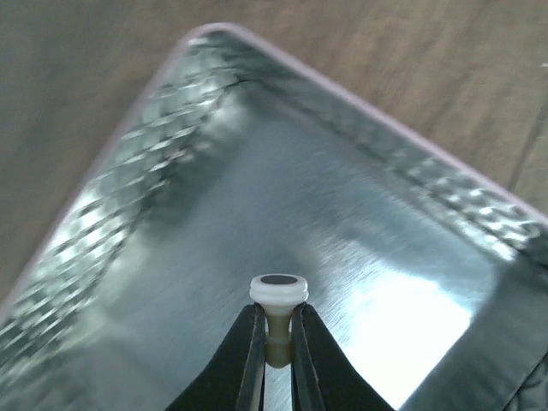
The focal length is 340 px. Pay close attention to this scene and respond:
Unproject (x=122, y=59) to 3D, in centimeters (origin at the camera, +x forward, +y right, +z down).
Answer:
(17.1, -7.8, -7.5)

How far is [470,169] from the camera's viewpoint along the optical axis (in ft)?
0.455

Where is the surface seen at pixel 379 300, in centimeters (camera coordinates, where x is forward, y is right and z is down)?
(14.2, 4.6, 4.0)

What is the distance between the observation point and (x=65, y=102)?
0.573ft

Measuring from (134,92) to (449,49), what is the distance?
0.150 meters

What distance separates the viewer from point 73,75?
0.175 meters

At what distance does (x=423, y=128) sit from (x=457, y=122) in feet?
0.047

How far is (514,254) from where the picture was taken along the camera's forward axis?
0.442 ft

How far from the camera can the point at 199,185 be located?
158 mm

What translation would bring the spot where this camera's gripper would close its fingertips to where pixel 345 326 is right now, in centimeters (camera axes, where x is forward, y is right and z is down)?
(4.8, 3.0, 1.8)

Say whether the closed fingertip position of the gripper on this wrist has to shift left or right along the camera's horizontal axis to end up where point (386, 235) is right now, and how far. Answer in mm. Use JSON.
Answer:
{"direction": "right", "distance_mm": 47}

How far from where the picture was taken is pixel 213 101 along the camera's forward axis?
6.18 inches

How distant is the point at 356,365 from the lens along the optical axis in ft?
0.463

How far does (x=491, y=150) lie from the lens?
13.9 centimetres

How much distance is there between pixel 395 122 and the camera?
146 millimetres

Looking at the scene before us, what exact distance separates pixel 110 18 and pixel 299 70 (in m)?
0.106

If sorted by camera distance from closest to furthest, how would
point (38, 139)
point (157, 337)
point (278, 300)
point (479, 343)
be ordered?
point (278, 300) → point (479, 343) → point (157, 337) → point (38, 139)

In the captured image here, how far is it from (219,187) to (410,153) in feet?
0.284

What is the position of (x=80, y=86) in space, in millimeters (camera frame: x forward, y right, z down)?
(174, -101, -63)

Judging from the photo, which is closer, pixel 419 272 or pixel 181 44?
pixel 419 272

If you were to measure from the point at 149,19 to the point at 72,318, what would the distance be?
15.7 cm

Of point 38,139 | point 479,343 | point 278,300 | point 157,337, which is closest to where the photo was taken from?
point 278,300

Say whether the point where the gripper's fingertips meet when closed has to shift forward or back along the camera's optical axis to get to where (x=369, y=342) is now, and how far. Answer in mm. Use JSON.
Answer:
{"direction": "forward", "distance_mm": 46}

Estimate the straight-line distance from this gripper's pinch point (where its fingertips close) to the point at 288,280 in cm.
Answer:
1.3

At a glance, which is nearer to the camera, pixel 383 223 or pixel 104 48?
pixel 383 223

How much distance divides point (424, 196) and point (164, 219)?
0.388 ft
